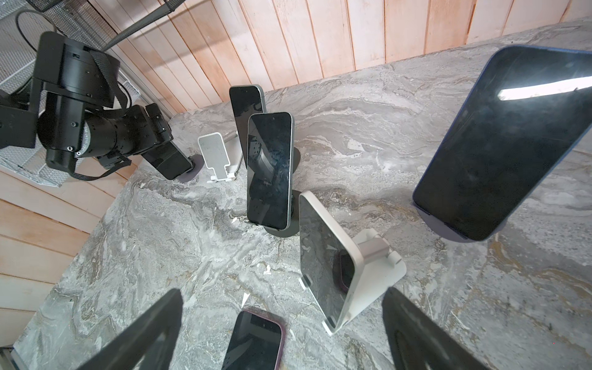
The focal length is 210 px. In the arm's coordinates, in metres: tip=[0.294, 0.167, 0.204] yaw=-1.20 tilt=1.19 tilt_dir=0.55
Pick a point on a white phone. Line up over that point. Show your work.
White phone: at (323, 265)
Spot straight below the gripper: (349, 334)
Offset right in the picture: about 0.002 m
Offset up in the picture: about 0.039 m
Picture right, in the arm's axes = (cos(yaw), sin(yaw)) = (cos(-1.20), sin(-1.20)) = (0.362, -0.932)
Picture up, in the arm's axes = (-sin(yaw), cos(yaw)) = (0.932, 0.362)
Move = offset right * picture right + offset up * picture up = 0.002 * (0.362, -0.932) + 0.039 * (0.932, 0.362) = (0.037, 0.012) m
New position = tip + move = (0.294, 0.167) + (0.037, 0.012) = (0.331, 0.179) m
Distance to move = sqrt(0.037^2 + 0.012^2) = 0.039 m
Already lined up (within 0.02 m)? 0.039 >= 0.02, so no
